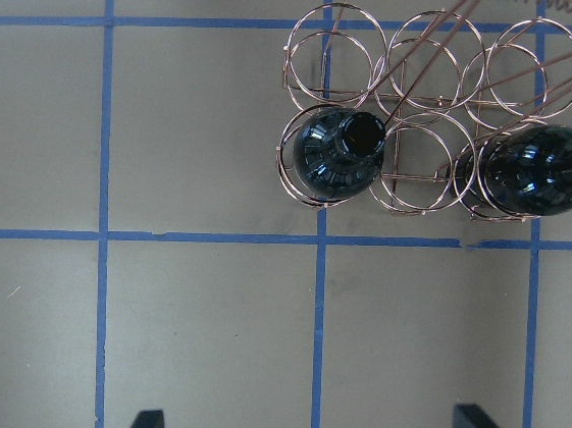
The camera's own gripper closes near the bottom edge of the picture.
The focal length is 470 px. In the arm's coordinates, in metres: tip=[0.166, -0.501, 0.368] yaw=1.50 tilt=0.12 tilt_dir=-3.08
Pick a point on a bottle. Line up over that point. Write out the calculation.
Bottle: pixel (340, 143)
Spot straight below the gripper: (288, 306)
Offset right in the picture ≈ 0.027 m
Offset up in the picture ≈ 0.121 m
Picture right, in the arm's axes = (cos(yaw), sin(yaw)) = (cos(1.50), sin(1.50)) = (0.071, 0.997)
Picture up, in the arm's axes = (-sin(yaw), cos(yaw)) = (-0.997, 0.071)
Move = offset right × picture right + offset up × picture up = 0.027 × (0.071, 0.997) + 0.121 × (-0.997, 0.071) = (-0.119, 0.036) m
New position = tip + move = (0.166, -0.501) + (-0.119, 0.036) = (0.047, -0.465) m
Length of the move = √((-0.119)² + 0.036²) = 0.124 m
Already lined up (within 0.02 m)? 0.124 ≥ 0.02, so no
